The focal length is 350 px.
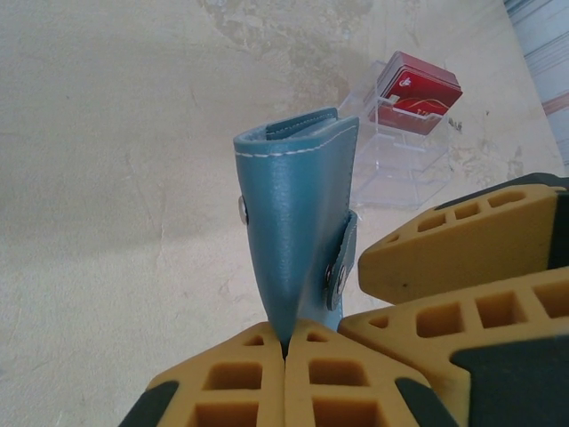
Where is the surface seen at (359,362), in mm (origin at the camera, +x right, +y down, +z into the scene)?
(16, 31, 70)

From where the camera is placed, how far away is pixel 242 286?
0.258 meters

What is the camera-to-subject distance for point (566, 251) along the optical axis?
0.102m

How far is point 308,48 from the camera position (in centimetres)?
35.9

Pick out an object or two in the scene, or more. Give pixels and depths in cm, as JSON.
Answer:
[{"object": "case", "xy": [391, 164], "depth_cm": 37.7}, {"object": "closed card holder", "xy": [298, 214], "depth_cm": 7.4}]

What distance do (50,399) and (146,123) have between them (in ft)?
0.593

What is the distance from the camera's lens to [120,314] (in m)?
0.213

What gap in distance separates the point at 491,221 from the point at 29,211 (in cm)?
23.4

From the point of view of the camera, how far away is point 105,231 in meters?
0.220

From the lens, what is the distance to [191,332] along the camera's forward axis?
23.2 cm

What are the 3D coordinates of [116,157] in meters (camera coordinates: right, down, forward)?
(-0.112, -0.037, 0.235)

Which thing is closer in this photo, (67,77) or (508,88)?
(67,77)

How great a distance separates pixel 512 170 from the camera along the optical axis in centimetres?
52.3

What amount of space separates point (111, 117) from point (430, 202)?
13.24 inches

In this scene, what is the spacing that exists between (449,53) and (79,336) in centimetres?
57.2

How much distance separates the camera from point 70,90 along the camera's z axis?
23.1 centimetres

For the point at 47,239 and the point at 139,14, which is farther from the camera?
the point at 139,14

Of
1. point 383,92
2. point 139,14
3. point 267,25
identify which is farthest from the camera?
point 267,25
